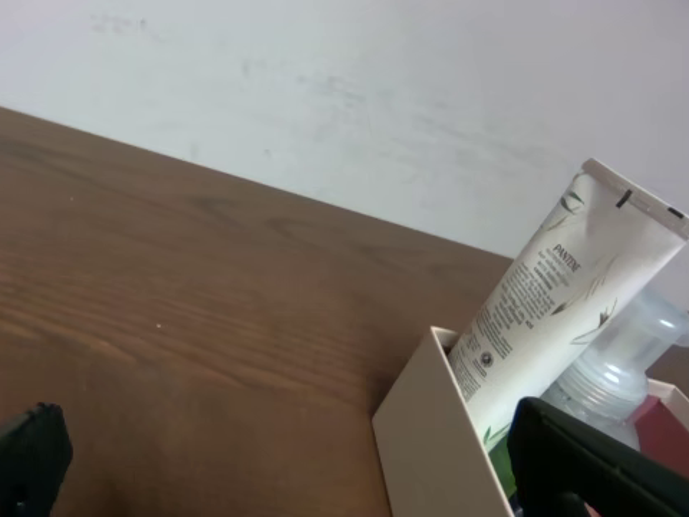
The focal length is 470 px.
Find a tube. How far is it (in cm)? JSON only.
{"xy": [610, 236], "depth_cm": 20.5}
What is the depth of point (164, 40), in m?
0.536
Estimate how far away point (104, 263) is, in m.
0.390
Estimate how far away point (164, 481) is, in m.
0.252
